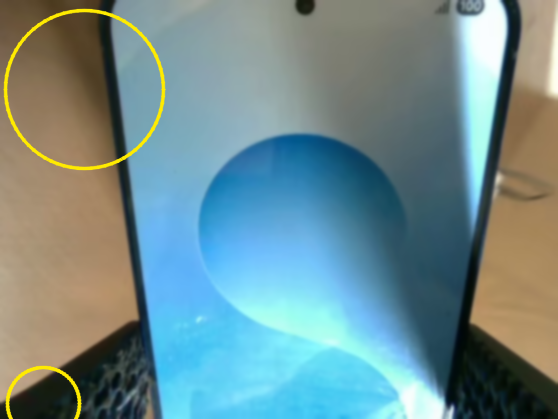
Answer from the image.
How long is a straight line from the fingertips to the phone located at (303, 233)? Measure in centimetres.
about 3.3 centimetres
